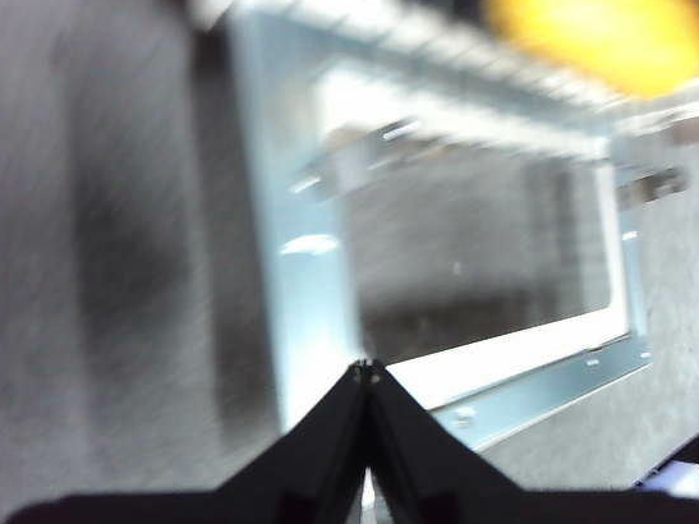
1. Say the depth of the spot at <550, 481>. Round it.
36cm from the camera.
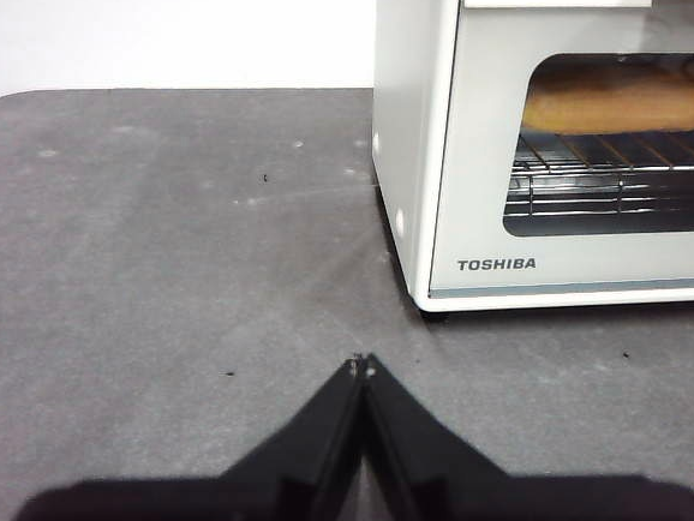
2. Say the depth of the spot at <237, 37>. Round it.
68cm from the camera.
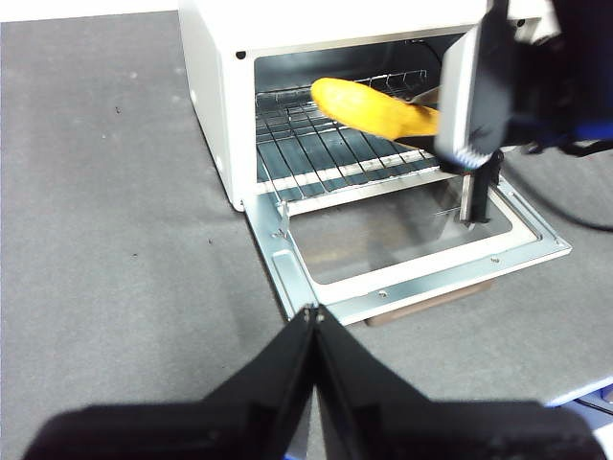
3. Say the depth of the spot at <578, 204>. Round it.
53cm from the camera.
